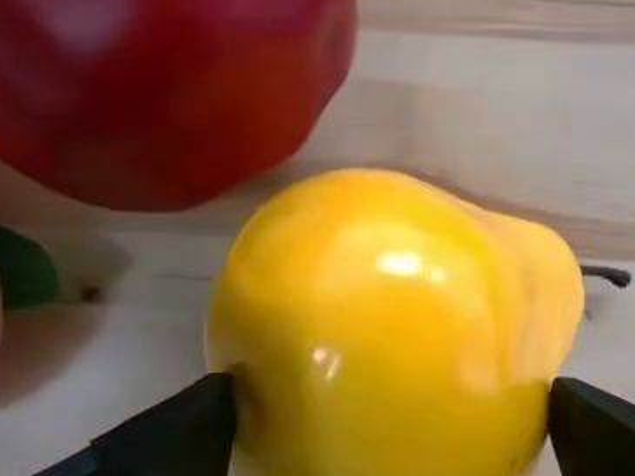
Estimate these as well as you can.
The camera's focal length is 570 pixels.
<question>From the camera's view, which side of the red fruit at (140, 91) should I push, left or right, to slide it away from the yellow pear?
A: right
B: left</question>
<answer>A</answer>
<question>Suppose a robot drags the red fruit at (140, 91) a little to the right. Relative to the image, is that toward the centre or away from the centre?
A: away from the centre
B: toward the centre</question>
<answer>B</answer>
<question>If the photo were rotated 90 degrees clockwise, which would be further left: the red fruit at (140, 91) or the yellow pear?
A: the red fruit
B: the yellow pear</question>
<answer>B</answer>
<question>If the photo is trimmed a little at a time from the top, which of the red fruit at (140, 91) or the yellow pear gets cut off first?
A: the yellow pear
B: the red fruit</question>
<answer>B</answer>
